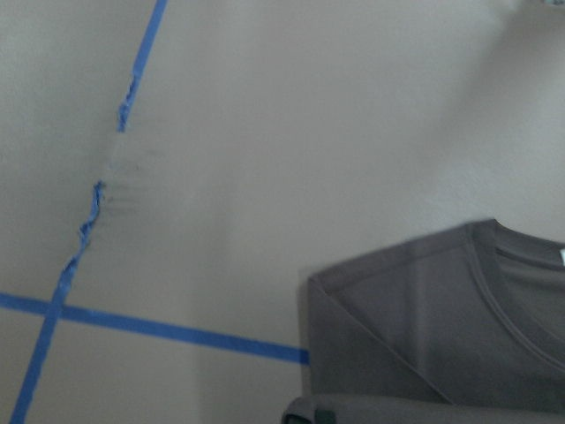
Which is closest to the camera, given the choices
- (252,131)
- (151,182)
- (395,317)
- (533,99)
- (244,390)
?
(244,390)

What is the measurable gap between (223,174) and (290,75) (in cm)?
11.3

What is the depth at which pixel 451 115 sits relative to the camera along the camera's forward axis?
36.8 centimetres

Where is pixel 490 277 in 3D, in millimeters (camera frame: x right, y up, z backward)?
(161, -49, -318)

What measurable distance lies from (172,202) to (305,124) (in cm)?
13.1

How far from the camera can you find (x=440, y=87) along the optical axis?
1.236ft

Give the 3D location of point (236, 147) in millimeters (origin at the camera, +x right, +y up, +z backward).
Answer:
(-39, 56, -342)

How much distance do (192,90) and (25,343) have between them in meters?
0.233

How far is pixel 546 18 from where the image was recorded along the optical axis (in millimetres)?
413

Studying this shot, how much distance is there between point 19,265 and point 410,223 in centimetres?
29.8

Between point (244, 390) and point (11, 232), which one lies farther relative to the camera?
point (11, 232)

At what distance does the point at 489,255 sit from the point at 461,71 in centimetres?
17.8

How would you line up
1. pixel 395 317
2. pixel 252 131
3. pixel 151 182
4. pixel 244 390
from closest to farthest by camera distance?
1. pixel 244 390
2. pixel 395 317
3. pixel 151 182
4. pixel 252 131

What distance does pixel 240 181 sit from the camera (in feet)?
1.089

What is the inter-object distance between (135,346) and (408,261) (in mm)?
210

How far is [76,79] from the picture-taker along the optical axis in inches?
13.90

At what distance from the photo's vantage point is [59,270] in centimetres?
29.8

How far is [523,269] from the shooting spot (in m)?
0.322

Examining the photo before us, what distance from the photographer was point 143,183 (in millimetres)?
326

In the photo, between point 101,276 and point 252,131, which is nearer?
point 101,276

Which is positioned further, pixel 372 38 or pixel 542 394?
pixel 372 38

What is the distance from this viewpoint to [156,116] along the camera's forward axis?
34.7 centimetres

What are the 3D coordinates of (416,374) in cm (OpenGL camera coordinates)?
(9.4, -11.3, -28.9)
